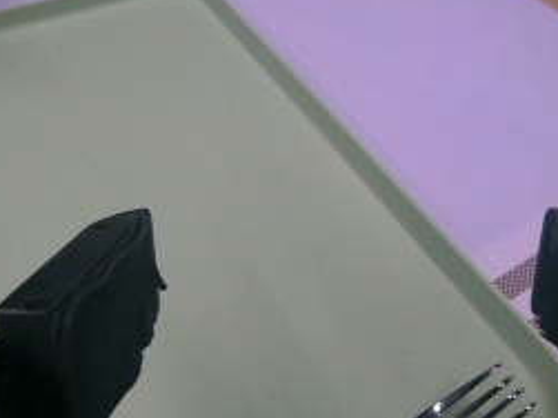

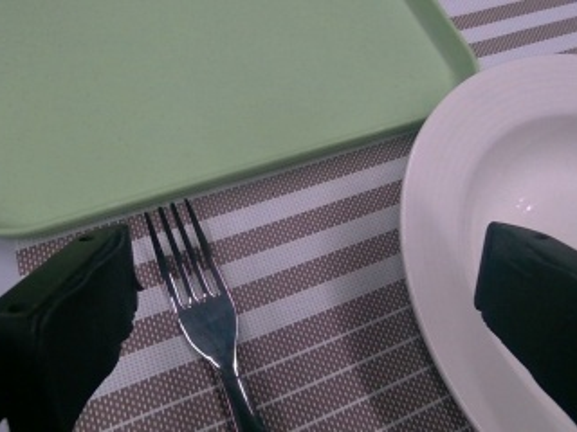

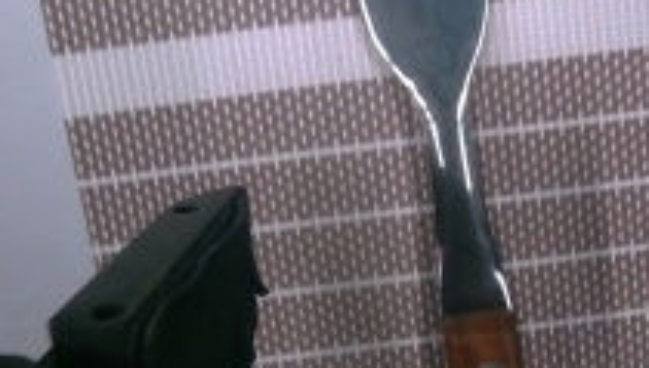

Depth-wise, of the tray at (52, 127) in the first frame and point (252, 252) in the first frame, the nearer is point (252, 252) in the first frame.
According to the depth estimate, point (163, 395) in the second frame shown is 5.7 in from the camera.
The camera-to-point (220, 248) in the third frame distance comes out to 3.4 in.
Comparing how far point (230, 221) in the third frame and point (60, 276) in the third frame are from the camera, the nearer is point (230, 221) in the third frame.
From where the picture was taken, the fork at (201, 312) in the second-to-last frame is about 6.2 in away.
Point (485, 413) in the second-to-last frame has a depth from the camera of 5.2 in.
